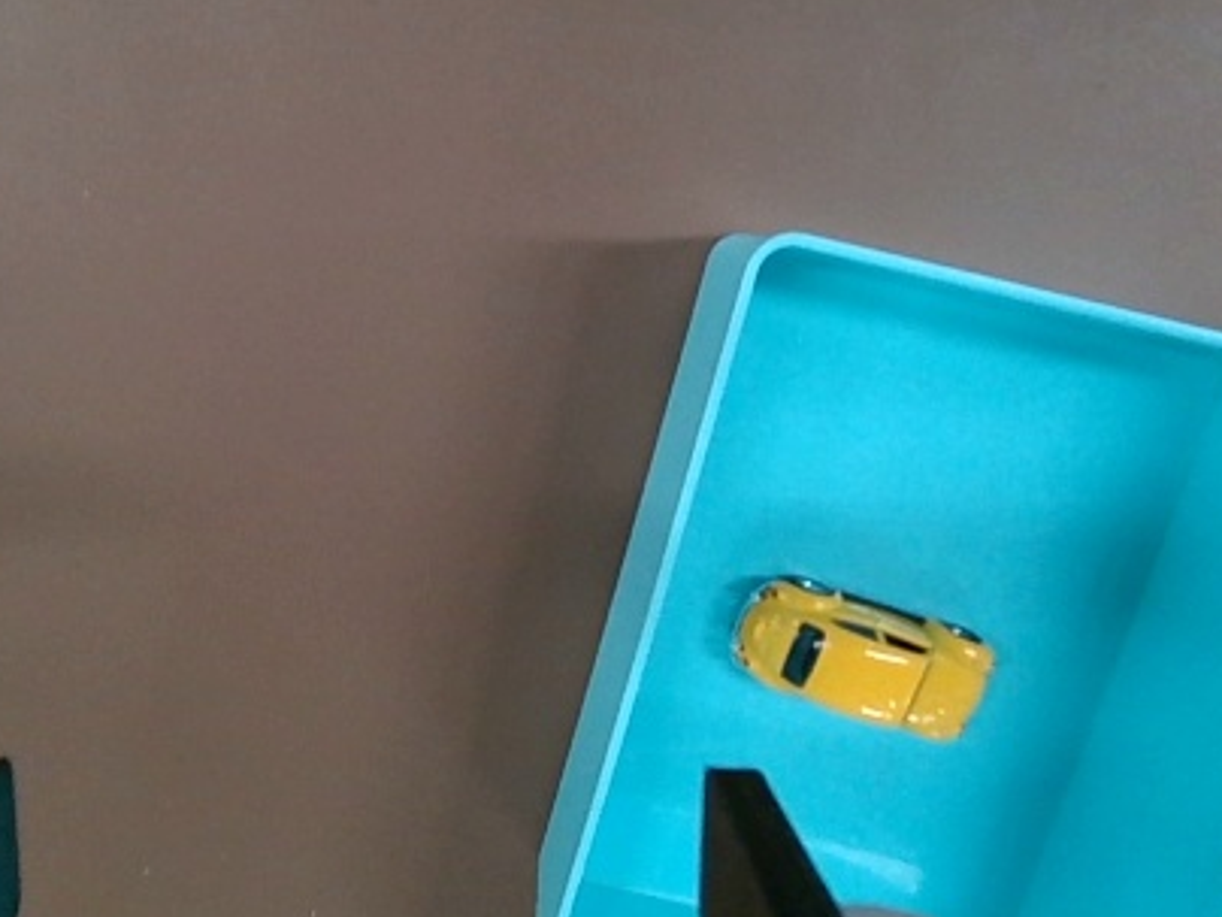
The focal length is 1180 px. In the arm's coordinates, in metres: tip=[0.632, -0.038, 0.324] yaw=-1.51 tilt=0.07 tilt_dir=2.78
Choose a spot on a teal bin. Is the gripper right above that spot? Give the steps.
Teal bin: at (1159, 506)
Where the gripper would land: (435, 368)
Gap right in the image ≈ 0.302 m
Gap up in the image ≈ -0.061 m
Image right, in the arm's axes = (cos(yaw), sin(yaw)) = (cos(-1.51), sin(-1.51)) = (0.061, -0.998)
Image up, in the arm's axes = (-sin(yaw), cos(yaw)) = (0.998, 0.061)
Move = gap right * image right + gap up * image up = 0.302 * (0.061, -0.998) + (-0.061) * (0.998, 0.061) = (-0.042, -0.305) m
New position = tip + move = (0.632, -0.038) + (-0.042, -0.305) = (0.590, -0.343) m
Distance to move = sqrt((-0.042)^2 + (-0.305)^2) = 0.308 m
Lined up (within 0.02 m)? 0.308 >= 0.02, so no
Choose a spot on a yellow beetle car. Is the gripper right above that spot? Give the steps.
Yellow beetle car: at (818, 643)
Where the gripper would land: (435, 368)
Gap right in the image ≈ 0.154 m
Gap up in the image ≈ -0.109 m
Image right, in the arm's axes = (cos(yaw), sin(yaw)) = (cos(-1.51), sin(-1.51)) = (0.061, -0.998)
Image up, in the arm's axes = (-sin(yaw), cos(yaw)) = (0.998, 0.061)
Move = gap right * image right + gap up * image up = 0.154 * (0.061, -0.998) + (-0.109) * (0.998, 0.061) = (-0.099, -0.160) m
New position = tip + move = (0.632, -0.038) + (-0.099, -0.160) = (0.533, -0.198) m
Distance to move = sqrt((-0.099)^2 + (-0.160)^2) = 0.188 m
Lined up (within 0.02 m)? 0.188 >= 0.02, so no
